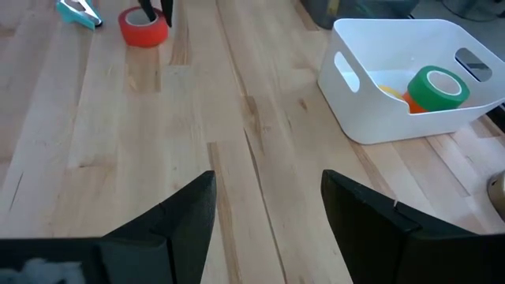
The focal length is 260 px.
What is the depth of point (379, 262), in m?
0.07
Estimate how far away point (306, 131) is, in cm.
30.5
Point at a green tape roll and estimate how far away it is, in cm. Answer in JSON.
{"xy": [439, 91], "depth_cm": 30.0}
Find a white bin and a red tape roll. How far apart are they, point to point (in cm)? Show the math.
White bin: pixel (388, 47), depth ~ 35.9 cm
Red tape roll: pixel (144, 32), depth ~ 33.8 cm
Gap across the image ~ 33.5 cm
Depth gap = 35.9 - 33.8 = 2.1 cm
Distance = sqrt(gap across the image**2 + depth gap**2) = sqrt(33.5**2 + 2.1**2) = 33.6 cm
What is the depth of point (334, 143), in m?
0.30
